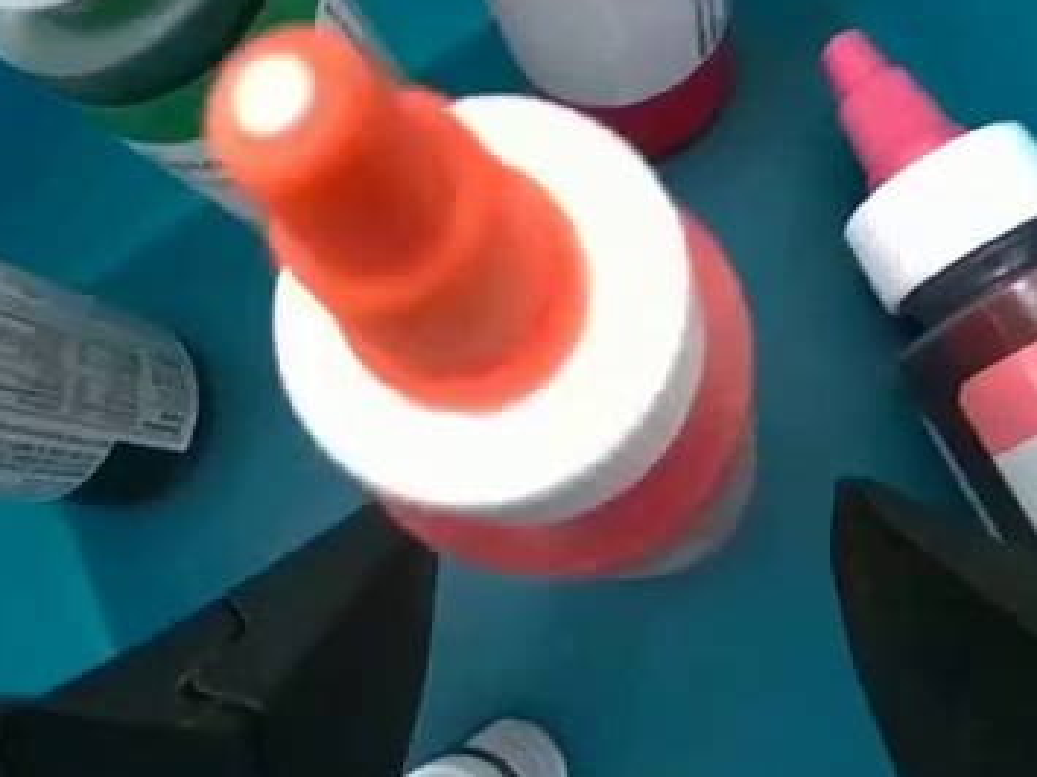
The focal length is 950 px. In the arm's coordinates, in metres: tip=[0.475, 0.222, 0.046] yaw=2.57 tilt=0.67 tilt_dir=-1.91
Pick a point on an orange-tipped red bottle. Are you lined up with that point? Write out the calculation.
Orange-tipped red bottle: pixel (489, 328)
Spot straight below the gripper: (644, 527)
Gap right in the image ≈ -0.002 m
Gap up in the image ≈ 0.003 m
Image right, in the arm's axes = (cos(yaw), sin(yaw)) = (cos(2.57), sin(2.57)) = (-0.841, 0.541)
Image up, in the arm's axes = (-sin(yaw), cos(yaw)) = (-0.541, -0.841)
Move = gap right × image right + gap up × image up = -0.002 × (-0.841, 0.541) + 0.003 × (-0.541, -0.841) = (0.000, -0.004) m
Target = tip + move = (0.475, 0.222) + (0.000, -0.004) = (0.475, 0.218) m
Distance to move = √(0.000² + (-0.004)²) = 0.004 m
Lined up (within 0.02 m)? 0.004 < 0.02, so yes
